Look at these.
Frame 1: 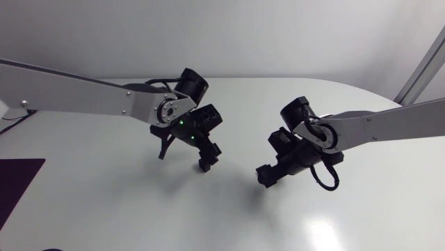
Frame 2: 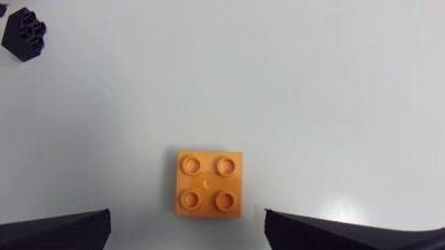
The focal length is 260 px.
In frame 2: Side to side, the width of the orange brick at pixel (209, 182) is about 3 centimeters.
